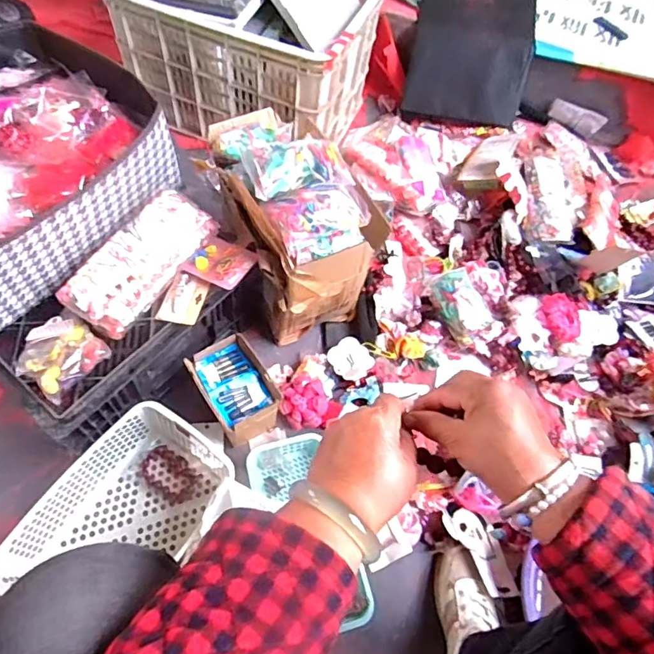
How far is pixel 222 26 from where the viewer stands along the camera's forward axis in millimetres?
902

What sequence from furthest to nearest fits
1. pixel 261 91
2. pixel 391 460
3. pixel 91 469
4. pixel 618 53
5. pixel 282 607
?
pixel 618 53
pixel 261 91
pixel 91 469
pixel 391 460
pixel 282 607

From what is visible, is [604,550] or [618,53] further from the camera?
[618,53]

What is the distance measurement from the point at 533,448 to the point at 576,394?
670mm

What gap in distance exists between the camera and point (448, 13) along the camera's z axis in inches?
47.25

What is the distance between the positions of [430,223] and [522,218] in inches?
7.35

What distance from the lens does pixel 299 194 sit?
0.712 m

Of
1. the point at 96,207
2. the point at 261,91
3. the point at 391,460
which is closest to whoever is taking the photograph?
the point at 391,460

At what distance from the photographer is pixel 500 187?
1.071 meters

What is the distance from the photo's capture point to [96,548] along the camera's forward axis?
34.9cm

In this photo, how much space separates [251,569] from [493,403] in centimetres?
19.3

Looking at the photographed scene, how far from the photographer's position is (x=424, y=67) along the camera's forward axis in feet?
4.103

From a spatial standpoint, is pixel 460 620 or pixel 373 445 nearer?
pixel 373 445

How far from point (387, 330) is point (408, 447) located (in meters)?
0.569

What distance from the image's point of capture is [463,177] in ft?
3.566

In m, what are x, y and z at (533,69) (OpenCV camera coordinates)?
(0.512, -0.642, 1.246)

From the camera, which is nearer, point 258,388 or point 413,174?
point 258,388

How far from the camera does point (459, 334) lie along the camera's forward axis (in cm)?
93.8

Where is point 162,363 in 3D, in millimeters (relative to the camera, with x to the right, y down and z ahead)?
(-257, 56, 771)

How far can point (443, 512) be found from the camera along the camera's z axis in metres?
0.783

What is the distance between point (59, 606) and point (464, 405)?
298mm

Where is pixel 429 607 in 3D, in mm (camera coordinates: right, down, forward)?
(153, 422, 784)

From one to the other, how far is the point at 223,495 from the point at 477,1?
4.051ft
